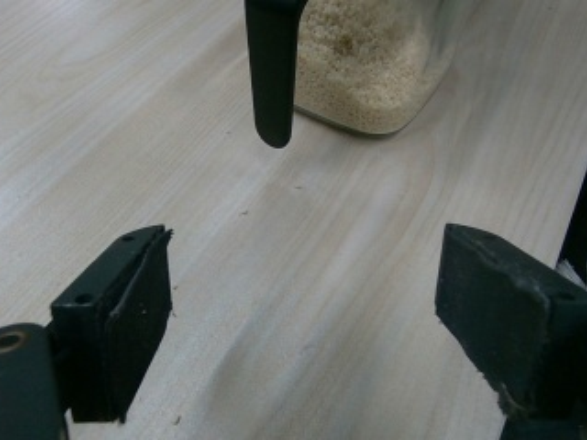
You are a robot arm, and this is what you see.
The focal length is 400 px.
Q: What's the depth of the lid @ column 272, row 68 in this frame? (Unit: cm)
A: I'd say 12.7 cm.
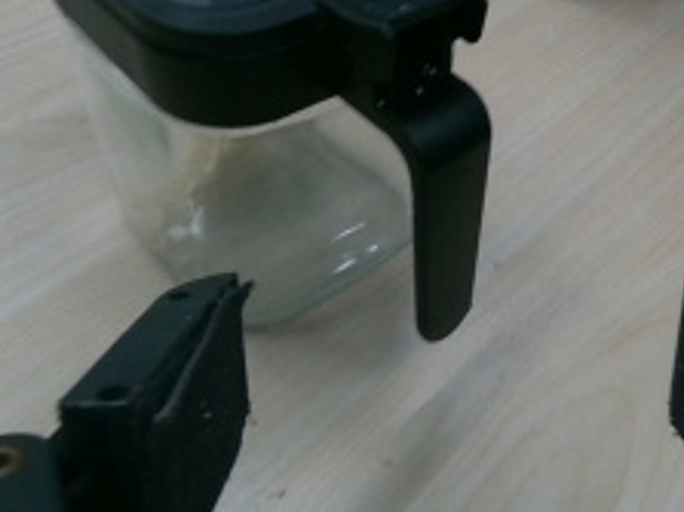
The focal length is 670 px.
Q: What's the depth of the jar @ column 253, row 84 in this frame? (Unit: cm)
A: I'd say 11.6 cm.
